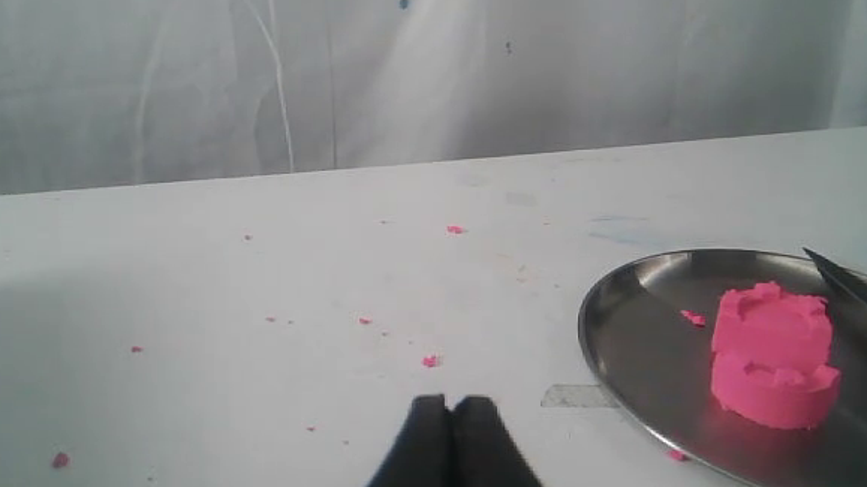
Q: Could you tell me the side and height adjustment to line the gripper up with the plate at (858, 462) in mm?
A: right by 208, then down by 159
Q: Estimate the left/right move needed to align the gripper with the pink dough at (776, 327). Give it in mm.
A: right by 186
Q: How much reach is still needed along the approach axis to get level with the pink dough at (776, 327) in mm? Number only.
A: 277
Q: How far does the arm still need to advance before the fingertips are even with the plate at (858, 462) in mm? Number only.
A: 214
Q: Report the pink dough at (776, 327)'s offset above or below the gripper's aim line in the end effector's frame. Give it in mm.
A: down by 114
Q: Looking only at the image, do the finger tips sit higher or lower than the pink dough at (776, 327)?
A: lower
